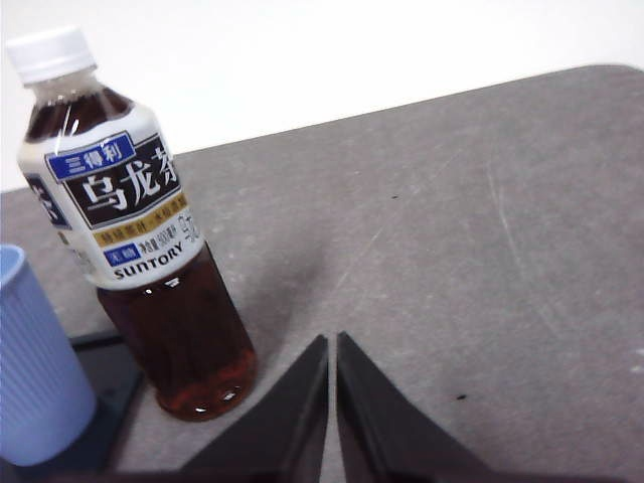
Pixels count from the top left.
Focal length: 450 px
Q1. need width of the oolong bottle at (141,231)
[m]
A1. roughly 0.055 m

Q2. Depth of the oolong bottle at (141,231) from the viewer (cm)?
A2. roughly 20.5 cm

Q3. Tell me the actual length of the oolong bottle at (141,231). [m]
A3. roughly 0.210 m

